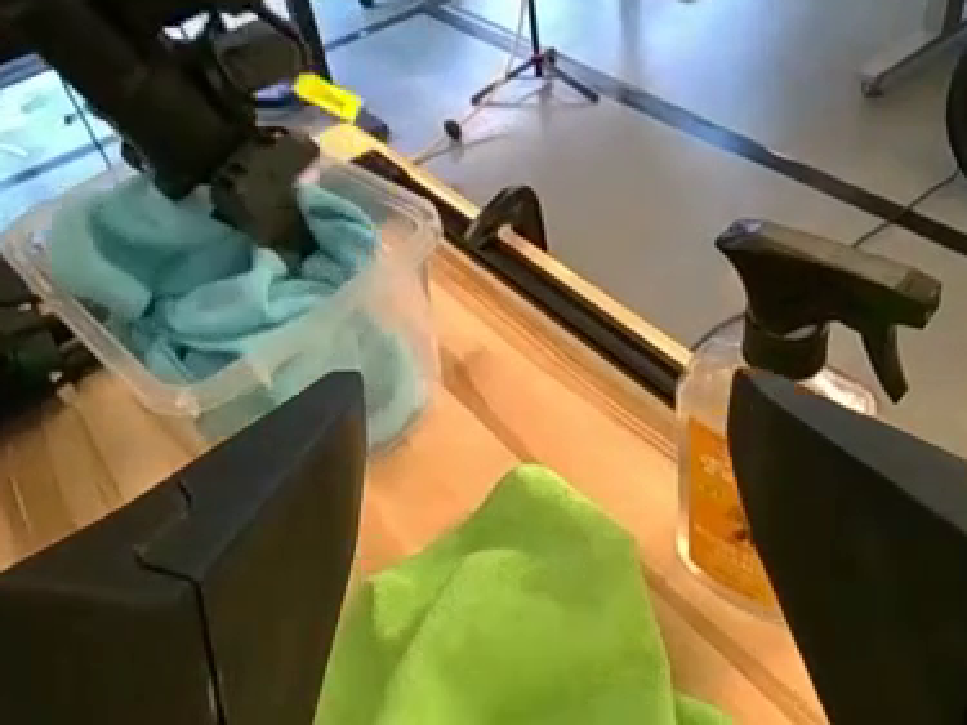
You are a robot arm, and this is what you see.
Would a person facing the camera need to reach to their right to get the soft teal-blue microfiber towel at (192,290)?
=> yes
If the right half of the photo were blacked out, could you still see the part of the soft teal-blue microfiber towel at (192,290)?
=> yes
